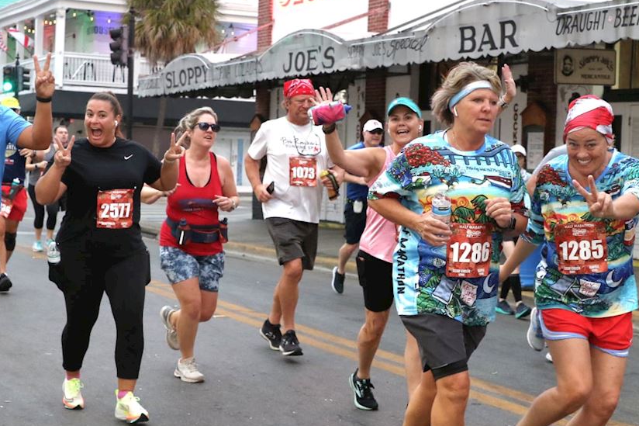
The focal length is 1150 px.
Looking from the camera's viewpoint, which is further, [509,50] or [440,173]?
[509,50]

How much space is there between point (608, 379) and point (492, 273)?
0.66 metres

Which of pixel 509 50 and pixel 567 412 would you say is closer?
pixel 567 412

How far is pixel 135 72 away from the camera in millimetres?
45529

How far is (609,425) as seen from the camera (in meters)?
6.78

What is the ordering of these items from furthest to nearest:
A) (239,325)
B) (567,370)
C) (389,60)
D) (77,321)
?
1. (389,60)
2. (239,325)
3. (77,321)
4. (567,370)

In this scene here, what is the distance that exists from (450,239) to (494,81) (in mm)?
737

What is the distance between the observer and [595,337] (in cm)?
485

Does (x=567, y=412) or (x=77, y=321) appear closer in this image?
(x=567, y=412)

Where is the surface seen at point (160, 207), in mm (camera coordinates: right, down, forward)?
(-4758, -162, 34439)

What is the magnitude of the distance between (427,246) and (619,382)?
1004 millimetres

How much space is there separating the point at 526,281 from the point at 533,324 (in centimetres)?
428

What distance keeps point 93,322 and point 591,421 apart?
123 inches

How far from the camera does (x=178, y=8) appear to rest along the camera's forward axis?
38.3 metres

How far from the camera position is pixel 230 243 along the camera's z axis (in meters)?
20.6

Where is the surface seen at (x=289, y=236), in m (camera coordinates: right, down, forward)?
(-0.23, 0.18, 8.75)

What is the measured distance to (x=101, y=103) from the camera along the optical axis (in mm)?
6437

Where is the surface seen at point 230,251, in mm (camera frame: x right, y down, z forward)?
(-1544, 675, 20021)

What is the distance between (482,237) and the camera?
4.79 m

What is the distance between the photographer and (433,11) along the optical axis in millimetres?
21357

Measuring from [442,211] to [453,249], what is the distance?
0.16m

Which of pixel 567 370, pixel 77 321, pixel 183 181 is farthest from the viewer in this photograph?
pixel 183 181

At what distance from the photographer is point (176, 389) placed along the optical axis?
7.67 m
